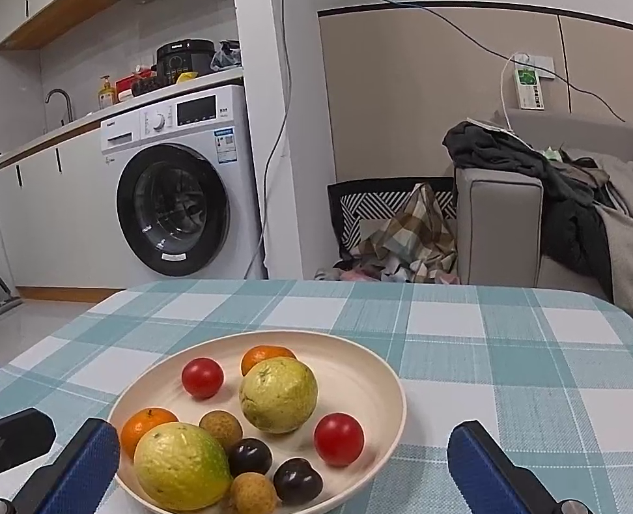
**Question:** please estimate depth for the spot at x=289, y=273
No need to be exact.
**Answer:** Close to 1.3 m.

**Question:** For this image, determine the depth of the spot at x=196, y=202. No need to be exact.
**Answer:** Roughly 1.5 m.

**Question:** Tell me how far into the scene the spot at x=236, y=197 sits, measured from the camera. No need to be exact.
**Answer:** Maybe 1.3 m.

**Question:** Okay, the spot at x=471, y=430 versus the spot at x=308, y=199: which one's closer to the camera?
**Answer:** The spot at x=471, y=430, by the look of it.

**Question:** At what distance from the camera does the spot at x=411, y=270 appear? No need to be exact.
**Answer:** Roughly 1.5 m from the viewpoint.

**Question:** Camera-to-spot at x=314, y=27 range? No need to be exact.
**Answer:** The spot at x=314, y=27 sits about 1.5 m away.

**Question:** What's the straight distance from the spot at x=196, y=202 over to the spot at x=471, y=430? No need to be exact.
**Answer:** That's roughly 1.6 m.

